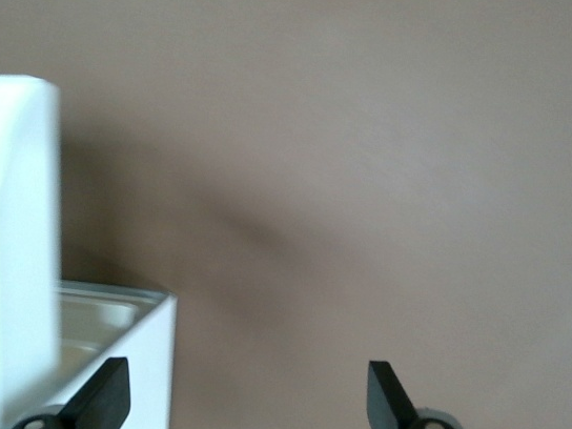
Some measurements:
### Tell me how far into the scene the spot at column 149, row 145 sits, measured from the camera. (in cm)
48.1 centimetres

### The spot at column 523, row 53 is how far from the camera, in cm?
42.4 centimetres

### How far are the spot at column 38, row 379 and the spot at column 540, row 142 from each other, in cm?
51.7 centimetres

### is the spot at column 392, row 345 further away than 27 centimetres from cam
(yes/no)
yes

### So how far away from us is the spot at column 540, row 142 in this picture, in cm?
43.3 centimetres

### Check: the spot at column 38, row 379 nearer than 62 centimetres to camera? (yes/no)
yes

